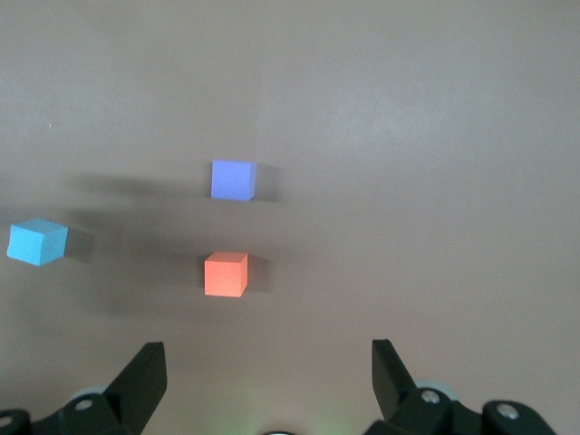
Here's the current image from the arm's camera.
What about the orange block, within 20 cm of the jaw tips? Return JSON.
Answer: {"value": false}
